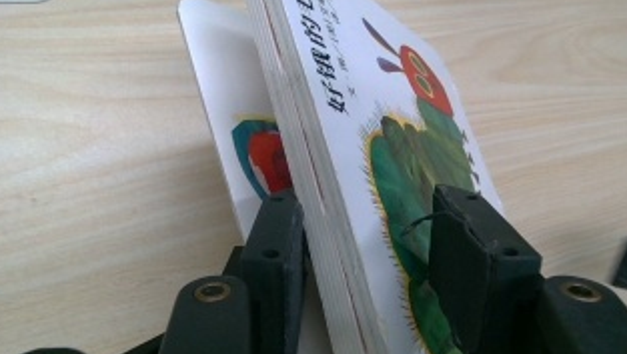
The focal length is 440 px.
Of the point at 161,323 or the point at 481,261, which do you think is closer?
the point at 481,261

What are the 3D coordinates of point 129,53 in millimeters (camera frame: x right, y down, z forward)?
(-74, -50, 180)

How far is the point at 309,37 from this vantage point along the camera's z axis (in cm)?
10.4

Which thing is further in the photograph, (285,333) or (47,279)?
(47,279)

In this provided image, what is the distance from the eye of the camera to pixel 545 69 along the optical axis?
252 mm

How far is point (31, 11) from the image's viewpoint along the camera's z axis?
0.576ft

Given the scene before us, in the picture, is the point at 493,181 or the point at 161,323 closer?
the point at 161,323

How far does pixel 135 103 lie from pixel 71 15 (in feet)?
0.147

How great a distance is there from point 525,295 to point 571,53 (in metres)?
0.248

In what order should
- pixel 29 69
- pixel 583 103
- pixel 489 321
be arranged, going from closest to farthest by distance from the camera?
pixel 489 321, pixel 29 69, pixel 583 103

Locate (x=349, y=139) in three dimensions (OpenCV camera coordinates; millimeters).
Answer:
(8, -8, 97)

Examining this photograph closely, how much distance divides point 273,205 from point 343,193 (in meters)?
0.016

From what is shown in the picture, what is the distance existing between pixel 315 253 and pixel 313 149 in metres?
0.022

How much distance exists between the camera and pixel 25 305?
13.9 centimetres

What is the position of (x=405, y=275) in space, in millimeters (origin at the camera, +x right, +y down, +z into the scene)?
(20, 21, 93)

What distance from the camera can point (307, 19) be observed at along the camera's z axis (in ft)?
0.356

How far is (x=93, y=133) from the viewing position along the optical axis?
16.5cm

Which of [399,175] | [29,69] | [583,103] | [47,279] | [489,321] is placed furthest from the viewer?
[583,103]

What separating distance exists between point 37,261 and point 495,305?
5.59 inches

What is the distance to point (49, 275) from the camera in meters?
0.144

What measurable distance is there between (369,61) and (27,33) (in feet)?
0.432

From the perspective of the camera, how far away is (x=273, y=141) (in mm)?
125

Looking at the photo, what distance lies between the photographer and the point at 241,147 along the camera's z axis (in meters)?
0.112
